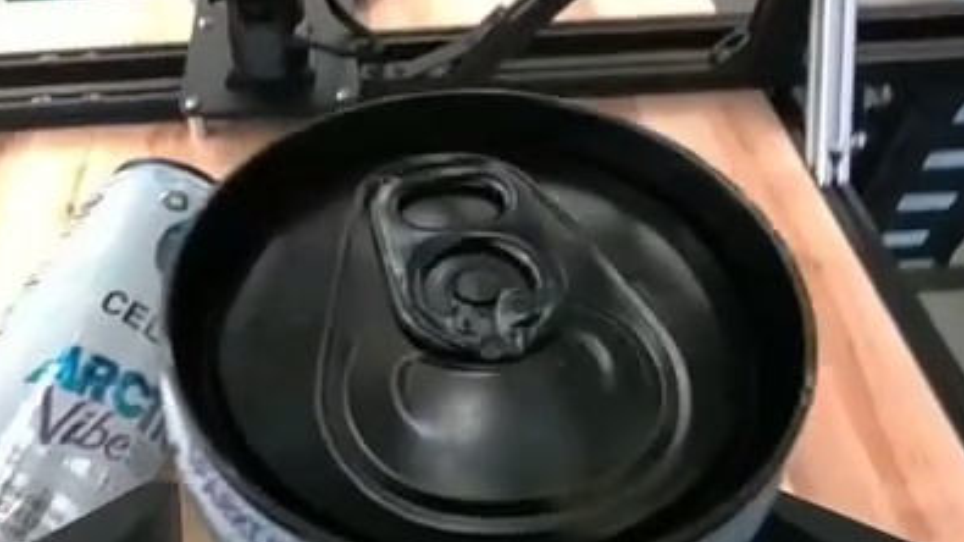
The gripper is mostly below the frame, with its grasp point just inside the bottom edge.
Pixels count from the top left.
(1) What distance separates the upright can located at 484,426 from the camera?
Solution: 8 centimeters
